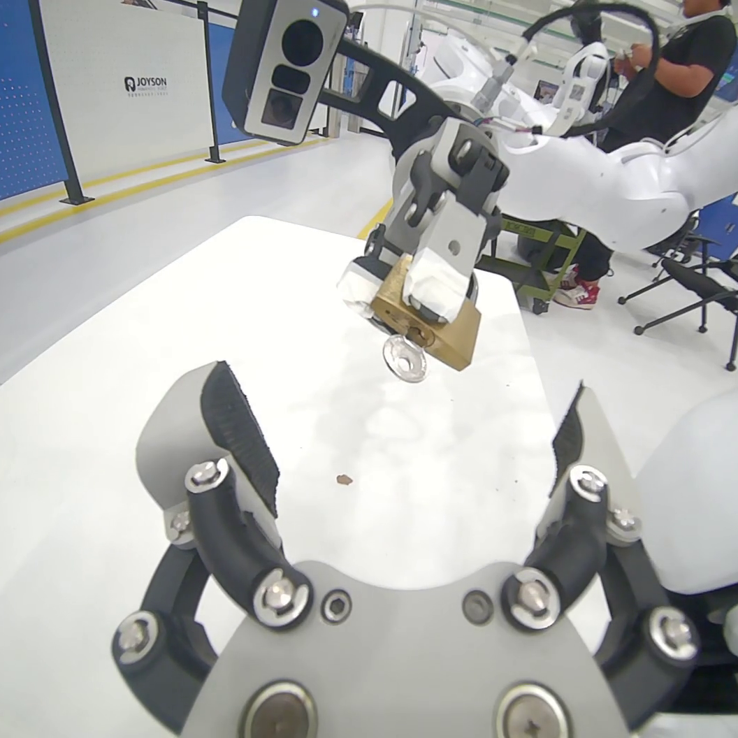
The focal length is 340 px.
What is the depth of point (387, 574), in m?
0.253
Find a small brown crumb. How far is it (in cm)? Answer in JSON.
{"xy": [346, 481], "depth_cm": 30.6}
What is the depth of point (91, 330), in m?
0.367
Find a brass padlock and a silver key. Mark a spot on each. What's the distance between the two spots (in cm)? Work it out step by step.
Brass padlock: at (442, 330), depth ≈ 12.6 cm
Silver key: at (404, 359), depth ≈ 11.9 cm
Gap in the image plane ≈ 1.8 cm
Depth gap = 12.6 - 11.9 = 0.7 cm
Total distance = sqrt(gap in the image plane^2 + depth gap^2) = sqrt(1.8^2 + 0.7^2) = 1.9 cm
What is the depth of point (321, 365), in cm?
41.5
